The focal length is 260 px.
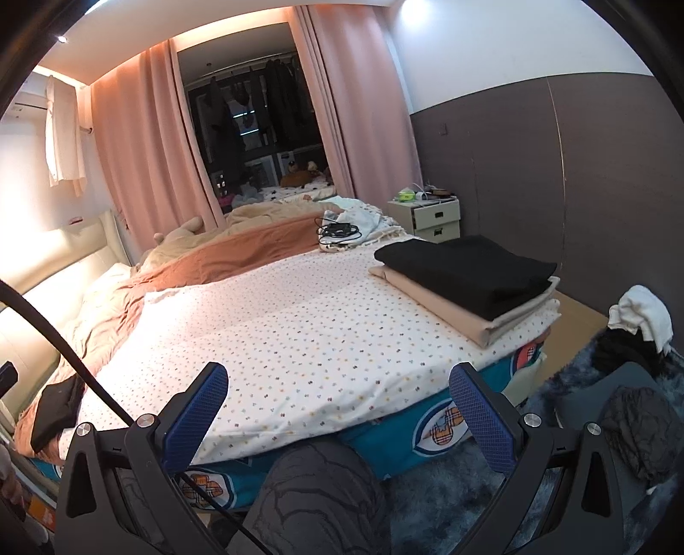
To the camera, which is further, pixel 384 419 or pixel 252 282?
pixel 252 282

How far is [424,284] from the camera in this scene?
499mm

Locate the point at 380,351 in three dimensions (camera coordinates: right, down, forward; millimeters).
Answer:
(70, 105, 418)

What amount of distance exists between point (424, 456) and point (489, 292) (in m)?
0.333

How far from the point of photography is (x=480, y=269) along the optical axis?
44.8cm

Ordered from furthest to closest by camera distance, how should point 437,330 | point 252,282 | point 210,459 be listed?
point 252,282 → point 437,330 → point 210,459

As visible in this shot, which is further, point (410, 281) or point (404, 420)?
point (410, 281)

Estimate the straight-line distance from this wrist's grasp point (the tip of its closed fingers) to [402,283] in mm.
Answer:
457

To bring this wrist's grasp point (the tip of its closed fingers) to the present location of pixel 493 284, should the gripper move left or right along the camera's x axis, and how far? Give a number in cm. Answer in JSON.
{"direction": "right", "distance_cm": 25.1}

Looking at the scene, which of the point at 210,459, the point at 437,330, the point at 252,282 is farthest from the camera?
the point at 252,282

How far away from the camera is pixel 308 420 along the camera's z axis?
0.328 m

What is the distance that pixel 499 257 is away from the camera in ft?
1.616

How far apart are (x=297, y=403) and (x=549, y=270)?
531 millimetres

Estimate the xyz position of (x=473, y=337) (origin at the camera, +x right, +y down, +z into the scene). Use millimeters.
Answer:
(221, 83, 390)

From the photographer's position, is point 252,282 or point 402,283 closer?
point 402,283

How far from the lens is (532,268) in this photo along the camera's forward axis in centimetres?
43.3

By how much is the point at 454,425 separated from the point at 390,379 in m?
0.199

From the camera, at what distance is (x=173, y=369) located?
463 millimetres

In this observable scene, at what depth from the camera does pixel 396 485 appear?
507mm

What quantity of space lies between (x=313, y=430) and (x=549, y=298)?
52.2cm

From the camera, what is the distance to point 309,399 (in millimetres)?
352

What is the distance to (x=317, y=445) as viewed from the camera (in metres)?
0.321

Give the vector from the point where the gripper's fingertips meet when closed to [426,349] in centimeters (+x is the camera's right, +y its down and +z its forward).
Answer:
(14.1, 6.4, 27.1)

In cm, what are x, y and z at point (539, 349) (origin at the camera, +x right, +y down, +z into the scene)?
(43.7, 13.8, 44.4)

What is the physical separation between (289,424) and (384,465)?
0.229 meters

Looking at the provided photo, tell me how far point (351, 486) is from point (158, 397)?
0.373m

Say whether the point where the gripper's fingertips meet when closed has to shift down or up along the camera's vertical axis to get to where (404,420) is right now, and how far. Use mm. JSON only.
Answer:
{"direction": "down", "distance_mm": 180}
